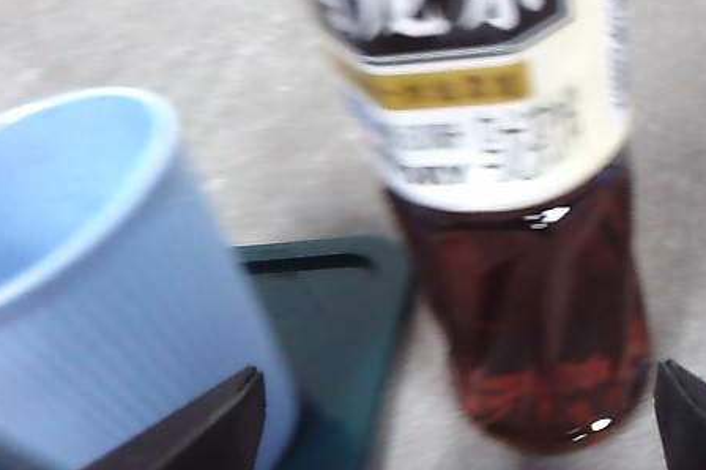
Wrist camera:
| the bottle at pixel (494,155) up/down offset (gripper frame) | Up: 34 millimetres |
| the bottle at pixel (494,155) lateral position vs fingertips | Right: 6 millimetres |
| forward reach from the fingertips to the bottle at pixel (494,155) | 27 millimetres |
